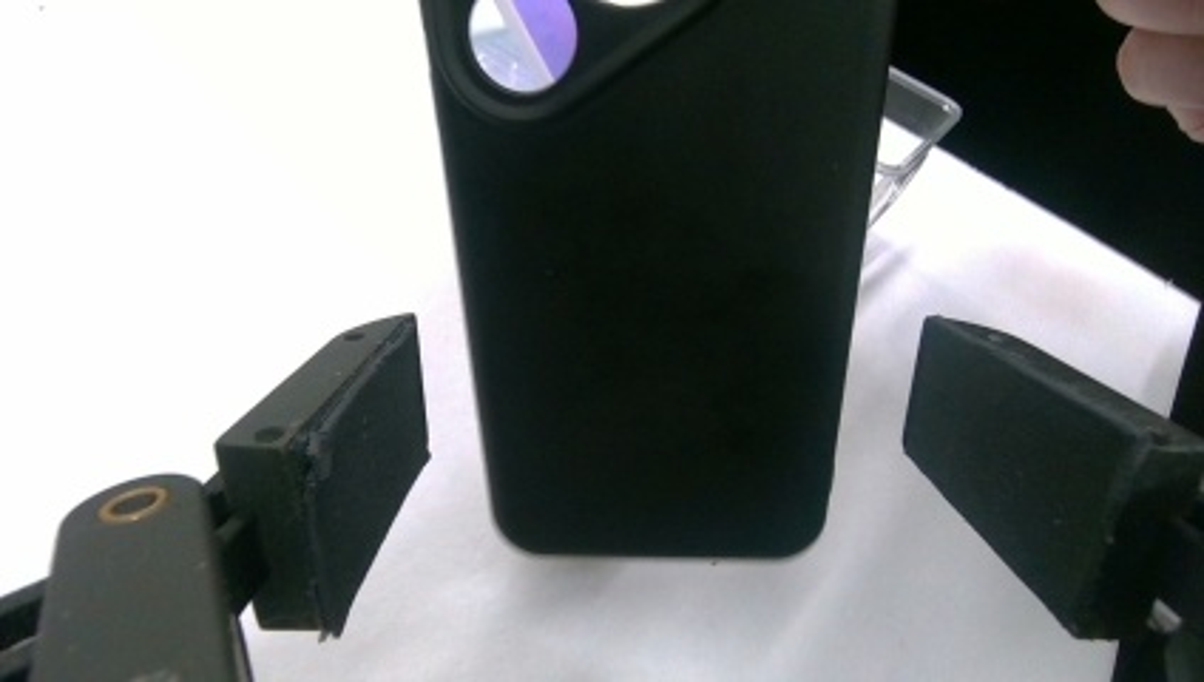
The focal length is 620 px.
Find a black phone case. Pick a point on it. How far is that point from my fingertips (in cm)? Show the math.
Where the fingertips would meet: at (657, 352), depth ≈ 11.2 cm
Black phone case: at (657, 186), depth ≈ 10.5 cm
Ahead = object depth - fingertip depth = 10.5 - 11.2 = -0.7 cm
Right of the fingertips ≈ 0.0 cm
Down from the fingertips ≈ -2.8 cm
Straight-line distance = √(ahead² + right² + down²) = √((-0.7)² + 0.0² + (-2.8)²) = 2.9 cm
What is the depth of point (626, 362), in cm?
11.8
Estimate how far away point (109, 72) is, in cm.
27.0
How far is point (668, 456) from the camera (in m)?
0.126
